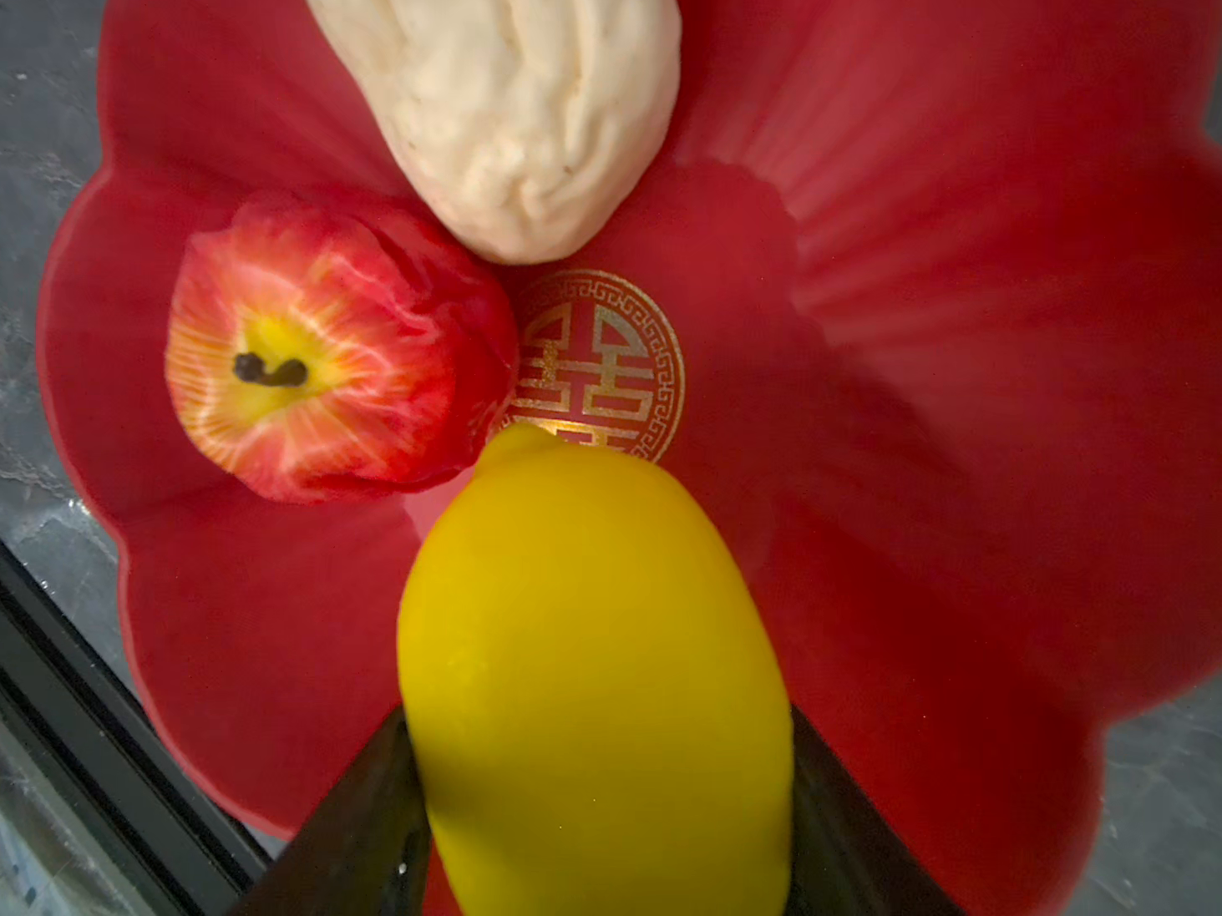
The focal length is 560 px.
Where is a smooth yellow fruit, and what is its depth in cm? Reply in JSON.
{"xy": [595, 650], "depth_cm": 7.2}
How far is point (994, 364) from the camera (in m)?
0.11
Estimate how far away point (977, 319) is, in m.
0.11
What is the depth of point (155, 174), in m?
0.14
